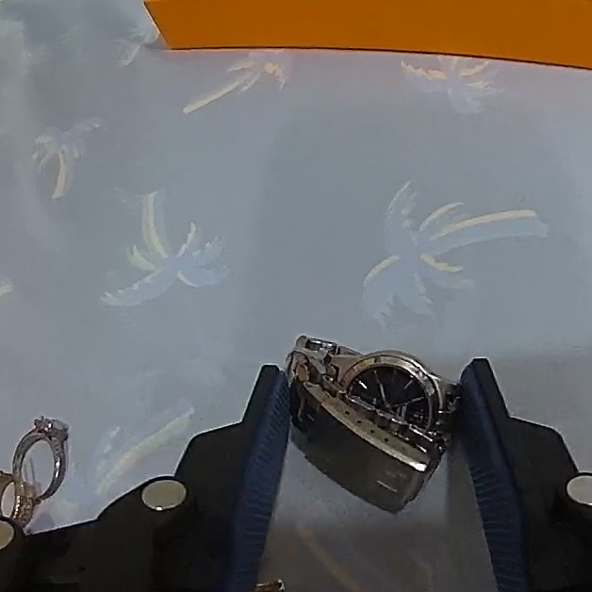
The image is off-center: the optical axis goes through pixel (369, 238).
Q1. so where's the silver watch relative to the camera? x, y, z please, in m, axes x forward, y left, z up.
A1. 0.113, 0.000, -0.035

